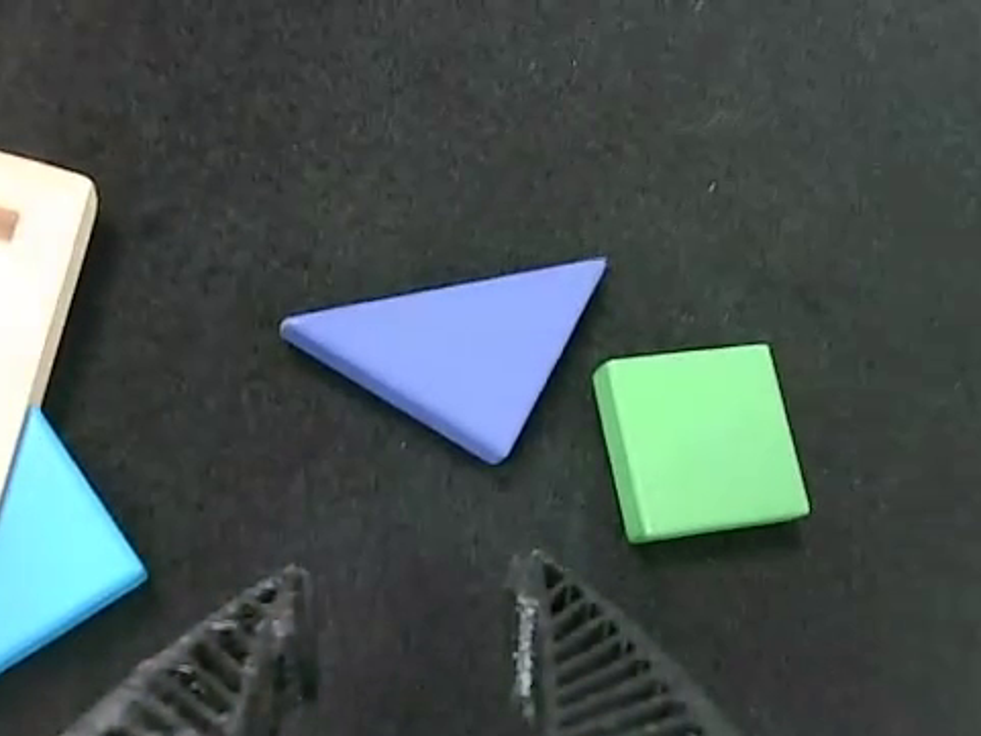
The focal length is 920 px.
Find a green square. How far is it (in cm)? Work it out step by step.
Pixel: (696, 427)
Edges: (610, 458), (788, 422)
Apparent size = sqrt((788 - 610)^2 + (458 - 422)^2) = 182 px
True size: about 3.7 cm
Distance from the camera = focal length * true size / apparent size = 920 * 3.7 / 182 = 18.7 cm
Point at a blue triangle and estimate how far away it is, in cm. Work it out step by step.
Pixel: (461, 357)
Edges: (441, 287), (473, 453)
Apparent size = sqrt((473 - 441)^2 + (453 - 287)^2) = 169 px
True size: about 3.2 cm
Distance from the camera = focal length * true size / apparent size = 920 * 3.2 / 169 = 17.4 cm
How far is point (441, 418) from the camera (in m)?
0.171
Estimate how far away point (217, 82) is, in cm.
18.5
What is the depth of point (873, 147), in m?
0.215
